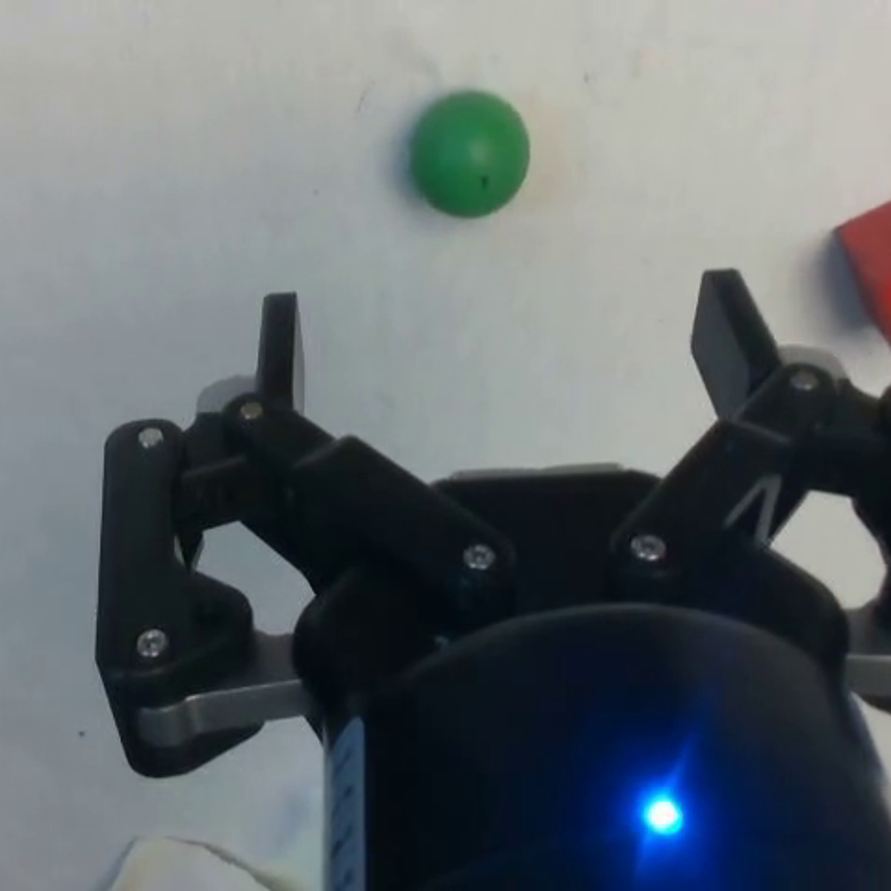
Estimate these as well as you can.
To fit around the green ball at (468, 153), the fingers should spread 4.2cm.
